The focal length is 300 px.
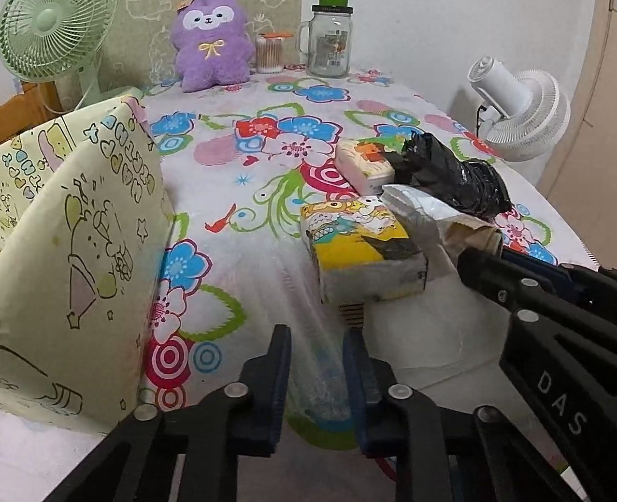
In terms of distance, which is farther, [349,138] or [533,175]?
[533,175]

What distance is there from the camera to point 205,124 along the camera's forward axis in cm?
31.5

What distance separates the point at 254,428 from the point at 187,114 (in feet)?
1.27

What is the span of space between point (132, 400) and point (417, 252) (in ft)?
0.48

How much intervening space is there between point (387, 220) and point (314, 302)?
5.8 centimetres

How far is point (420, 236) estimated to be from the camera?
152mm

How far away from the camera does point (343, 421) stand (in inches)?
4.50

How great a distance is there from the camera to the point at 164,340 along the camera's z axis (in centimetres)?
13.8

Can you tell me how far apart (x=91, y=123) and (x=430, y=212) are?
0.20m

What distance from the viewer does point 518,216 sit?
8.58 inches

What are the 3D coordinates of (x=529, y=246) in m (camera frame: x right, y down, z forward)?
(0.180, -0.005, 0.193)

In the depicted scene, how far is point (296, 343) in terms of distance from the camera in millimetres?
141

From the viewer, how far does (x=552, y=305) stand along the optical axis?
2.93 inches

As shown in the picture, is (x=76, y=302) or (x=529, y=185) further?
(x=529, y=185)

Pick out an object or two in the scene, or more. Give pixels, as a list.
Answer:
- clear plastic pack (315, 349)

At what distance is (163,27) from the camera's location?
41.8 cm

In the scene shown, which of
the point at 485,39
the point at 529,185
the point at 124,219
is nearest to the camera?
the point at 124,219

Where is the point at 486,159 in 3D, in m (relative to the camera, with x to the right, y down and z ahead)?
(0.206, -0.108, 0.290)
